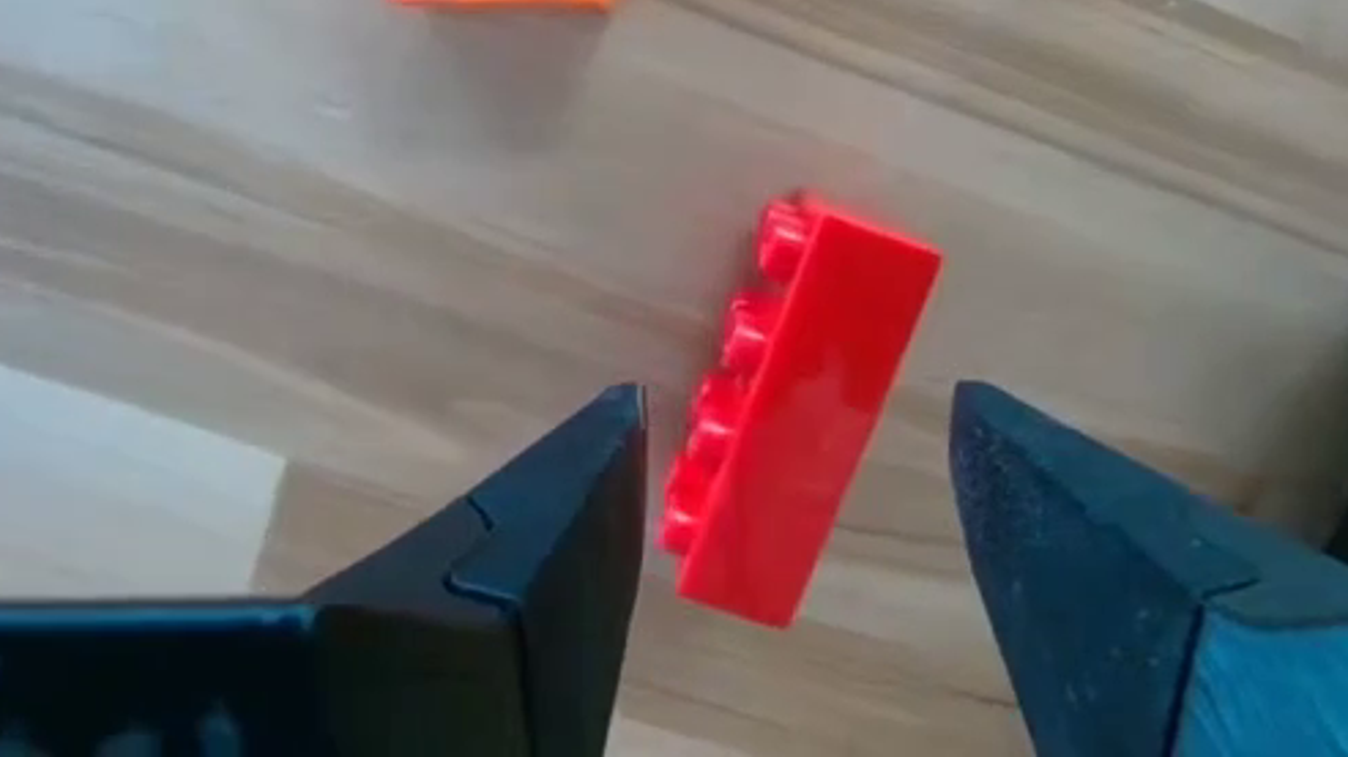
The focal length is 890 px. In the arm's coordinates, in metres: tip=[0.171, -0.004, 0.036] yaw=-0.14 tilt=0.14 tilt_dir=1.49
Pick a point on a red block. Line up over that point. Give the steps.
Red block: at (802, 416)
Where the gripper would land: (797, 360)
Offset right in the picture ≈ 0.000 m
Offset up in the picture ≈ -0.008 m
Picture right, in the arm's axes = (cos(yaw), sin(yaw)) = (cos(-0.14), sin(-0.14)) = (0.990, -0.140)
Picture up, in the arm's axes = (-sin(yaw), cos(yaw)) = (0.140, 0.990)
Move = offset right × picture right + offset up × picture up = 0.000 × (0.990, -0.140) + (-0.008) × (0.140, 0.990) = (-0.001, -0.008) m
Goal = tip + move = (0.171, -0.004) + (-0.001, -0.008) = (0.170, -0.012) m
Length of the move = √((-0.001)² + (-0.008)²) = 0.008 m
Lined up before moving (within 0.02 m)? 0.008 < 0.02, so yes
